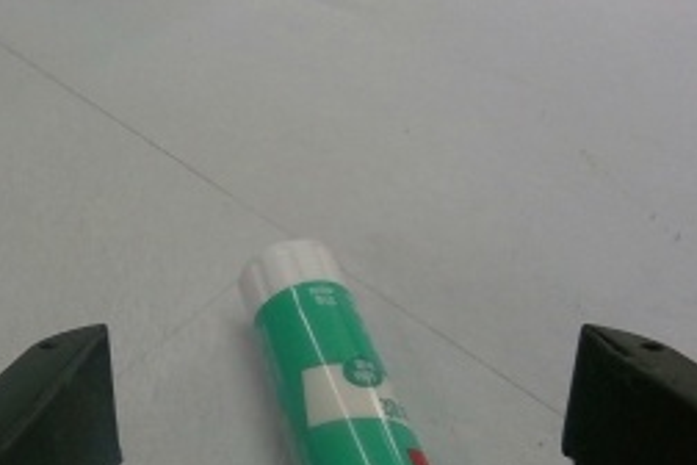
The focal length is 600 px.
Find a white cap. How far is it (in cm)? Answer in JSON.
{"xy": [294, 272], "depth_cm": 13.9}
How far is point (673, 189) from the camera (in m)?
0.181
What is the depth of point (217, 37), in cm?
25.0
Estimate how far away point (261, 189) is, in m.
0.193
